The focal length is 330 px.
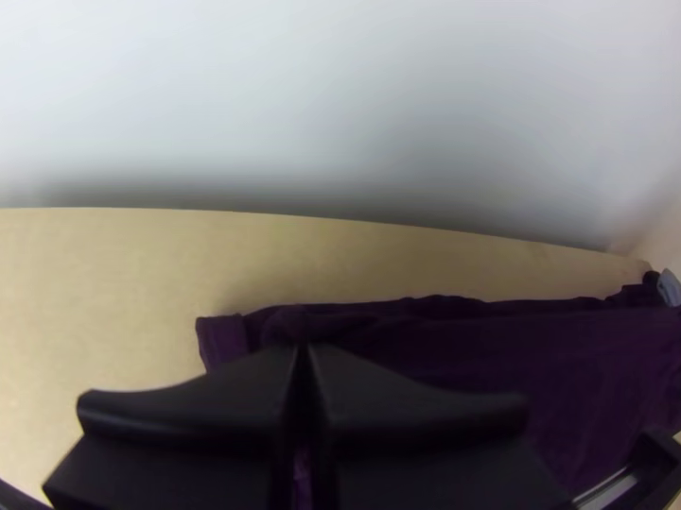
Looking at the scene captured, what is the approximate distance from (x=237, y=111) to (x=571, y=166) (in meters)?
0.472

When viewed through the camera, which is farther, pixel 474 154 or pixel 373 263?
pixel 474 154

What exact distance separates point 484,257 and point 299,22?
26.0 cm

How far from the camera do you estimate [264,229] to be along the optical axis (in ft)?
0.739

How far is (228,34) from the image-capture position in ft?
0.679

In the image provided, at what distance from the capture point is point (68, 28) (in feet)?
0.487

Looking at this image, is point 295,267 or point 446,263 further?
point 446,263

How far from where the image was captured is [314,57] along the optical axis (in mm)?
240

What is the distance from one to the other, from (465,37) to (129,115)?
12.71 inches

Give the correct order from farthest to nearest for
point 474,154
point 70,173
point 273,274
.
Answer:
point 474,154 > point 70,173 > point 273,274

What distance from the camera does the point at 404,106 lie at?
29.4 centimetres

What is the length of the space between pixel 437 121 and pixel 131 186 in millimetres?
339

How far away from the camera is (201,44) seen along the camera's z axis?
20.8 cm

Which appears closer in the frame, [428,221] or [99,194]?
[99,194]

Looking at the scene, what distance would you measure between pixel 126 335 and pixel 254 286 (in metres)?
0.085

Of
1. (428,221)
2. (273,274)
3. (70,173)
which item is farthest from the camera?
(428,221)

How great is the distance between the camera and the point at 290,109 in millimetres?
278

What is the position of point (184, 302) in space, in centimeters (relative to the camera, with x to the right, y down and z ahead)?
(-9.1, 2.8, 17.5)

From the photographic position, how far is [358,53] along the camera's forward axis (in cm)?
24.3

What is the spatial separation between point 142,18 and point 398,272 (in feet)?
0.948

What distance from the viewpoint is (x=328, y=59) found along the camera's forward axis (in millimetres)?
244

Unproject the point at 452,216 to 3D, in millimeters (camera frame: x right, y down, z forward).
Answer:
(162, -55, 448)

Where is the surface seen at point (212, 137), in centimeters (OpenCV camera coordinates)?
(-12.1, -11.5, 28.3)
